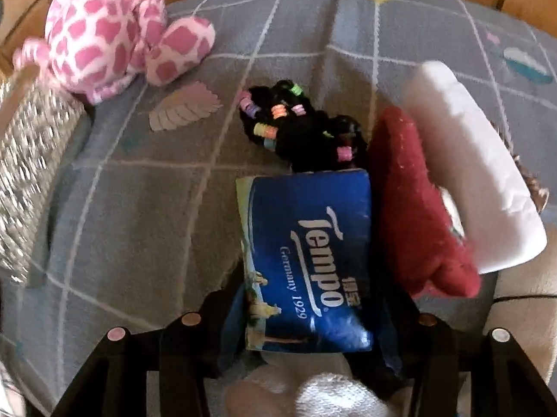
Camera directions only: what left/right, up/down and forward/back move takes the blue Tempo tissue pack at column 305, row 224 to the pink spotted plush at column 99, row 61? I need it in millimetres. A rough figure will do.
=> left: 156; up: 112; forward: 38
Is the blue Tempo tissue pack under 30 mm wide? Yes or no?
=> No.
